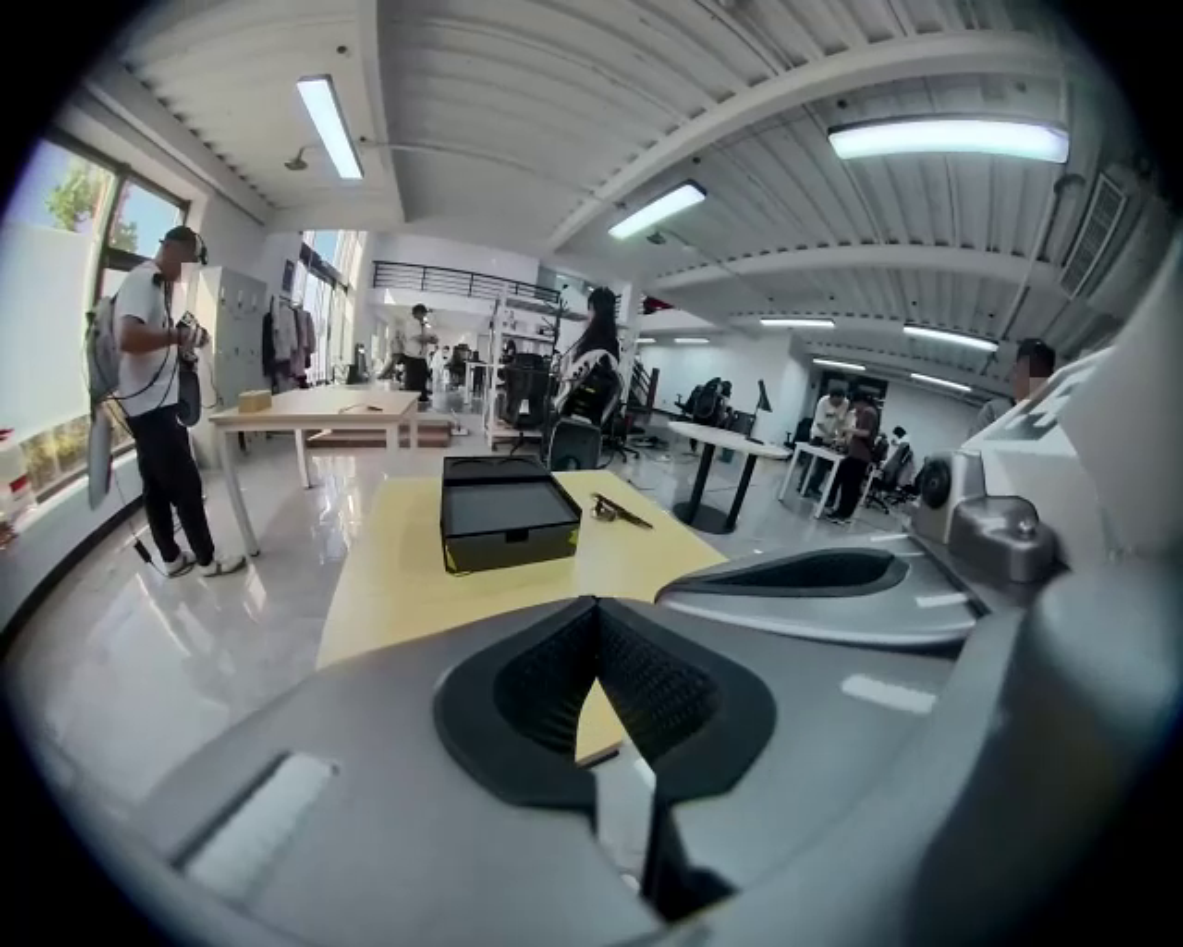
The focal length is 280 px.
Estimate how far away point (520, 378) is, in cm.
477.7
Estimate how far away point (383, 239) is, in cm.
590.3
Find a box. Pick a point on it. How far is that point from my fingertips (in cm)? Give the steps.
Where the fingertips would meet: pixel (617, 592), depth ≈ 11.0 cm
Box: pixel (503, 516), depth ≈ 76.7 cm
Ahead = object depth - fingertip depth = 76.7 - 11.0 = 65.7 cm
Right of the fingertips ≈ -27.9 cm
Down from the fingertips ≈ 9.7 cm
Distance = sqrt(ahead^2 + right^2 + down^2) = sqrt(65.7^2 + (-27.9)^2 + 9.7^2) = 72.0 cm
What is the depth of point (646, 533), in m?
1.024
